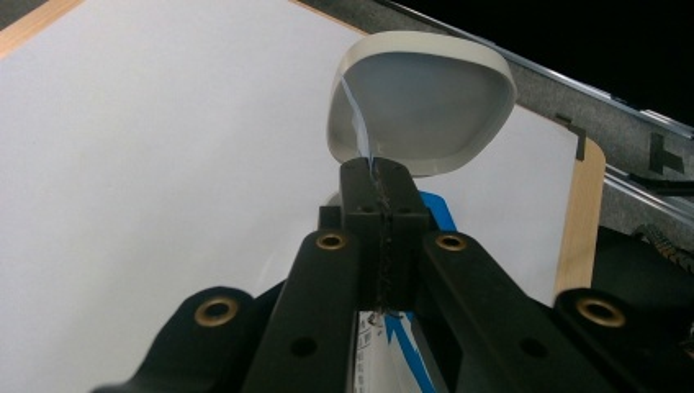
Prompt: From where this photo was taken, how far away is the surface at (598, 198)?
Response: about 0.351 m

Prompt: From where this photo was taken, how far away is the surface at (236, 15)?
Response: about 0.367 m

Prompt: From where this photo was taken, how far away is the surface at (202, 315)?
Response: about 0.061 m

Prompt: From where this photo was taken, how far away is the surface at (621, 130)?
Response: about 1.355 m

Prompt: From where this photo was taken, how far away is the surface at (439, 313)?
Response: about 0.073 m

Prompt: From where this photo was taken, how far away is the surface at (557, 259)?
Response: about 0.305 m

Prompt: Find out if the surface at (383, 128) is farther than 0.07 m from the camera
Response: yes

